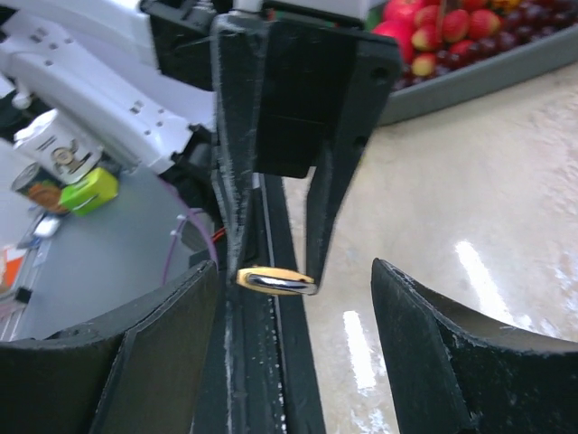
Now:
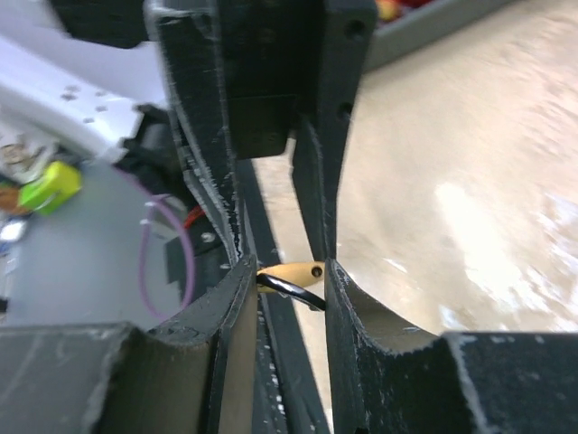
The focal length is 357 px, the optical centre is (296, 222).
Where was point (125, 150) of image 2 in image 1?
[172, 163]
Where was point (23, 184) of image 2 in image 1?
[66, 185]
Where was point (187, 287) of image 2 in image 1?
hidden
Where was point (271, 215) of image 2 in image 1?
[295, 241]
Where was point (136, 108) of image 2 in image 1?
[189, 127]
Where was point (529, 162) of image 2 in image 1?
[549, 219]
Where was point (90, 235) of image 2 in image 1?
[119, 239]
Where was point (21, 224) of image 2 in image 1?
[54, 222]
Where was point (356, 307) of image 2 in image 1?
on the gripper
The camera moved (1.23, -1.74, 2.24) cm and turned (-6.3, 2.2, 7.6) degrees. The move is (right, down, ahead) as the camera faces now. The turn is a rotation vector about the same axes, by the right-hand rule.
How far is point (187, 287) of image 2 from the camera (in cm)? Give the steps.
Match in image 1: hidden, so can't triangulate
Depth: about 45.8 cm
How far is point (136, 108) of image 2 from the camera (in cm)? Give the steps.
Match in image 1: (189, 127)
Lens distortion: small
With the camera's turn undone = (189, 127) rotated by (6.3, -2.2, -7.6) degrees = (155, 99)
Disparity in x = 155 - 136 = 19 px
Pixels from centre = 155 - 296 = -141 px
Depth = (focal length * move right - pixels from centre * move ahead) / disparity = (357 * 1.23 - (-141) * 2.24) / 19 = (439.11 - (-315.84)) / 19 = 754.95 / 19 = 39.7 cm
